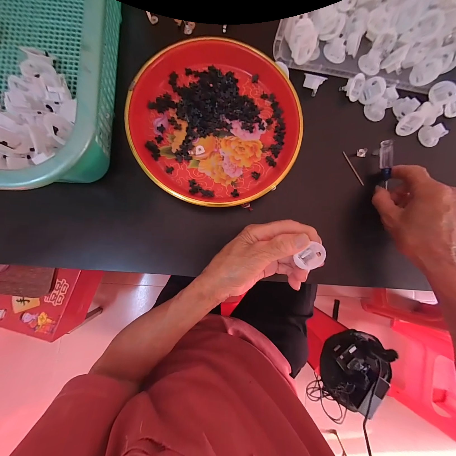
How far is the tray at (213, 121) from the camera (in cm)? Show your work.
Endpoints: (124, 121), (303, 121)
Physical size ≈ 23.7 cm
Apparent size = 303 − 124 = 179 px
Focal length ≈ 190 px
Depth = focal length × physical size ÷ apparent size = 190 × 23.7 ÷ 179 = 25.2 cm
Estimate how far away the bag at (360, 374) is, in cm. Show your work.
Endpoints: (322, 349), (389, 388)
Physical size ≈ 25.9 cm
Apparent size = √((389 − 322)² + (388 − 349)²) = 78 px
Depth = focal length × physical size ÷ apparent size = 190 × 25.9 ÷ 78 = 63.1 cm
